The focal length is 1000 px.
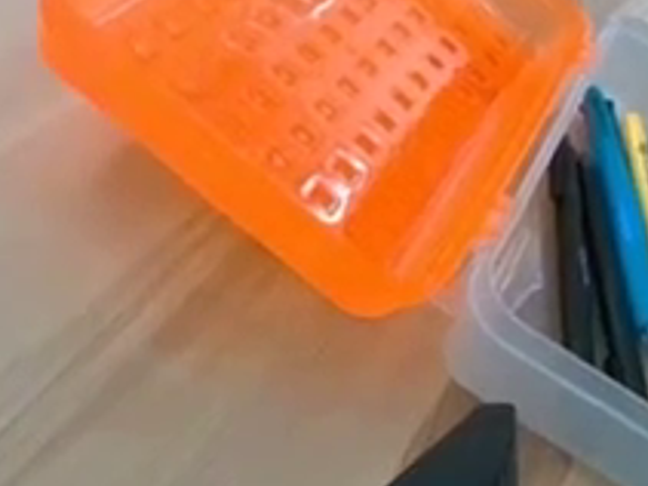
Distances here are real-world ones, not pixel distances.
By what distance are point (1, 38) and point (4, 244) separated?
3.17 inches

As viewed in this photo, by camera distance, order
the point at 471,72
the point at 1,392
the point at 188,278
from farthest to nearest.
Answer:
the point at 471,72 > the point at 188,278 > the point at 1,392

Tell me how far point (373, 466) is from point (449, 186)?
11.9cm

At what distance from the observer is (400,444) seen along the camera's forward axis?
10.74 inches

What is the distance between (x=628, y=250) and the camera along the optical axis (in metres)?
0.35

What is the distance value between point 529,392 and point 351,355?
52mm

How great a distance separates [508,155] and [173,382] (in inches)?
5.87

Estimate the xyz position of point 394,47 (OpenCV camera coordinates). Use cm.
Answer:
(2.8, -7.5, 38.9)

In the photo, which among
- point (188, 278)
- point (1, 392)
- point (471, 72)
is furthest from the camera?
point (471, 72)

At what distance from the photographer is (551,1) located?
416mm

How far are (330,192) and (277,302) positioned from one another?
0.158ft

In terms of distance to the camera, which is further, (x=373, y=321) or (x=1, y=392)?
(x=373, y=321)

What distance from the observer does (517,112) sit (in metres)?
0.39

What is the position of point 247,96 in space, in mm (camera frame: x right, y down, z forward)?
(-23, -46, 334)

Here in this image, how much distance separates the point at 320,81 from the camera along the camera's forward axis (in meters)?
0.36

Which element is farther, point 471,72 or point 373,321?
point 471,72

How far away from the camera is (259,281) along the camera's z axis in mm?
295

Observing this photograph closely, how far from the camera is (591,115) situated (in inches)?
15.74

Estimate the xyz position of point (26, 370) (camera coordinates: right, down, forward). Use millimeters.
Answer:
(-68, 30, 251)

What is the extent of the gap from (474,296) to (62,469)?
0.11 metres

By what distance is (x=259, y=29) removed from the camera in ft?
1.17

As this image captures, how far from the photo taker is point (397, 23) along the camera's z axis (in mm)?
401
